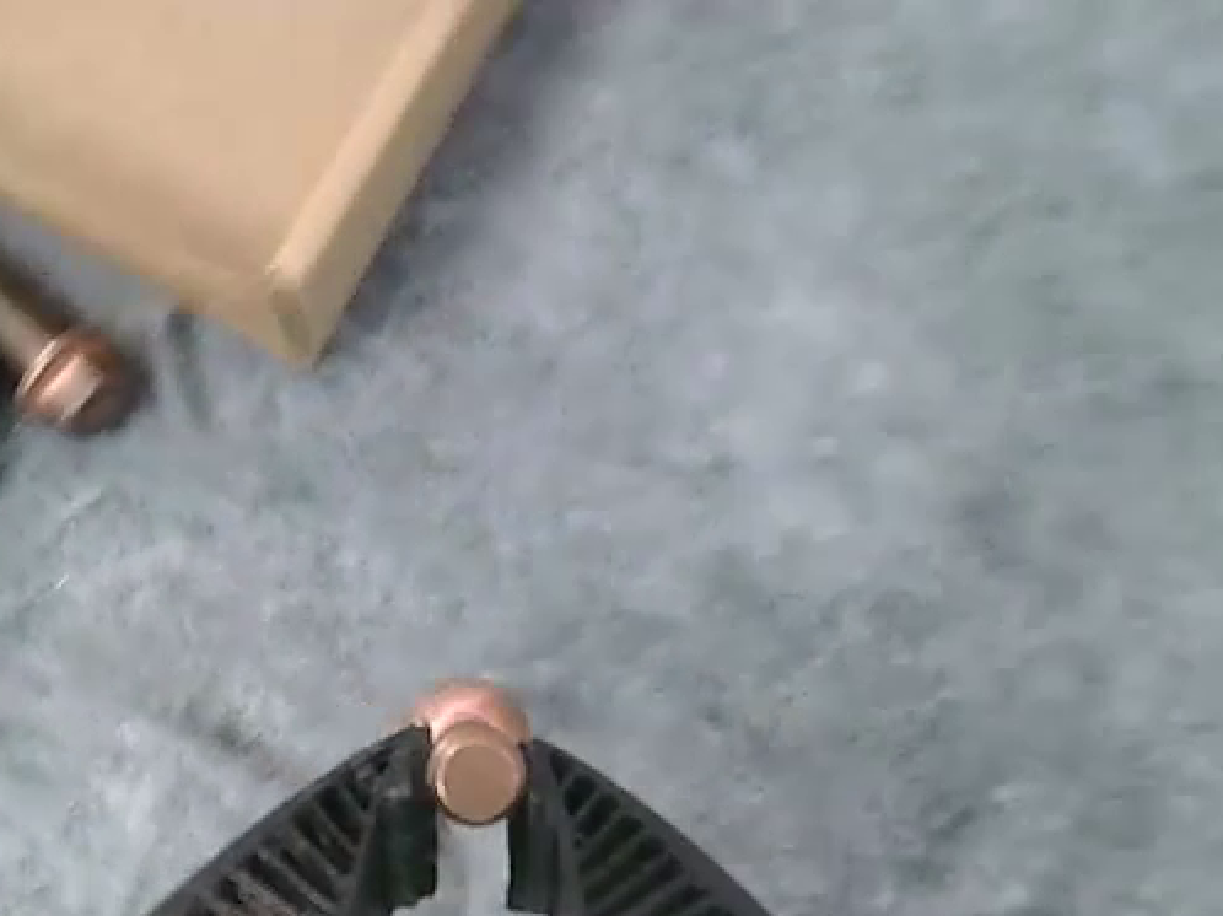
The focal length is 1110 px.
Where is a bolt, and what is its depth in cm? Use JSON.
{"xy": [480, 767], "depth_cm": 12.5}
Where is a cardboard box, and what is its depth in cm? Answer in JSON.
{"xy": [234, 146], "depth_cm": 22.3}
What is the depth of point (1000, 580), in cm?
21.9
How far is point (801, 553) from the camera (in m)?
0.218
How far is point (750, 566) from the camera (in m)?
0.217
